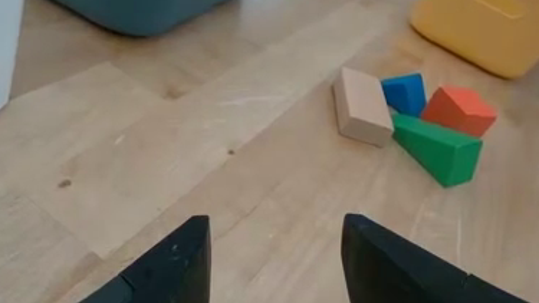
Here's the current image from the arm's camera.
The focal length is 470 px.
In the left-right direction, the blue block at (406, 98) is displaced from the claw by 11 cm right.
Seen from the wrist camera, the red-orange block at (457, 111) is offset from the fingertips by 13 cm right.
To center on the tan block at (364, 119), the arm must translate right.
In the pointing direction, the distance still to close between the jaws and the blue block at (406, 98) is 22 cm.
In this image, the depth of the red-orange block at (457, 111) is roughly 29 cm.
